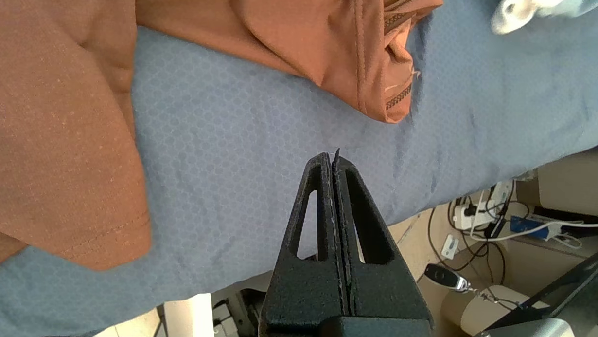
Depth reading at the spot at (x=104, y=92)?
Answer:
19.0 centimetres.
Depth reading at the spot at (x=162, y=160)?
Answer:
23.6 centimetres.
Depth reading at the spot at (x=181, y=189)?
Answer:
24.6 centimetres.
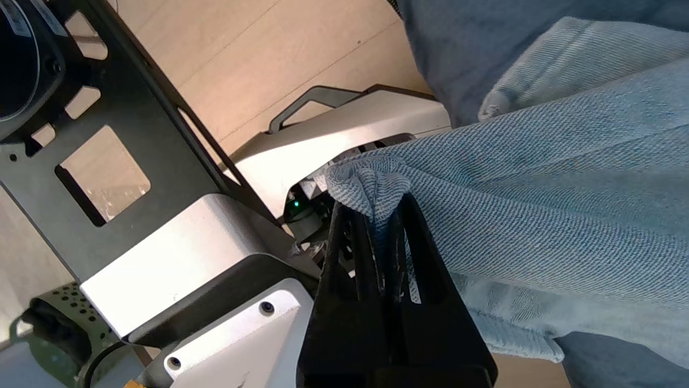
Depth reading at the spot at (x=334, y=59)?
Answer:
91.2 centimetres.
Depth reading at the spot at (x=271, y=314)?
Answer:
25.3 centimetres.
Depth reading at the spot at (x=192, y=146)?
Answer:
24.4 centimetres.
